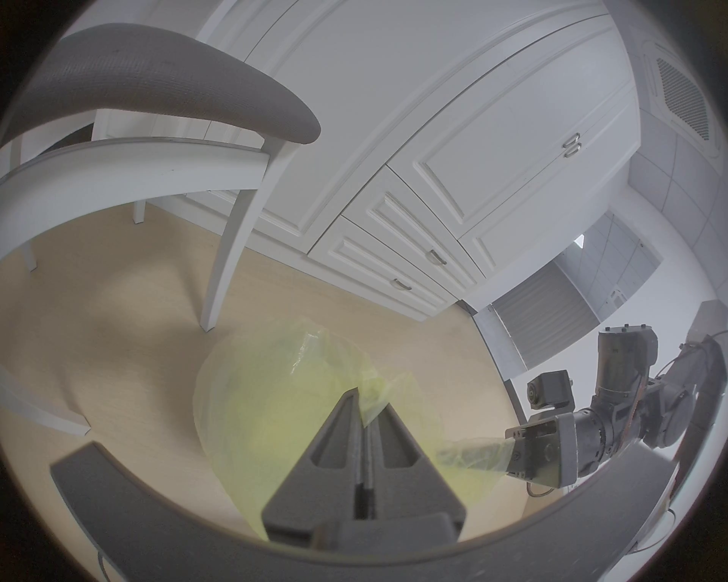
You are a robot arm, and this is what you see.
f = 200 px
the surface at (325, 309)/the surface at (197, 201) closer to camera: The surface at (197, 201).
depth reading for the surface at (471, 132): 38.5 cm.
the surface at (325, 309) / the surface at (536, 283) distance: 698.1 cm.
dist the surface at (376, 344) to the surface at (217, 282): 58.9 cm.
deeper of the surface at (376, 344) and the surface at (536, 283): The surface at (536, 283).
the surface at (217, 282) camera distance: 26.2 cm.
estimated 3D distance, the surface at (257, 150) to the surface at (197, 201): 44.4 cm.
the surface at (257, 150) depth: 14.9 cm.
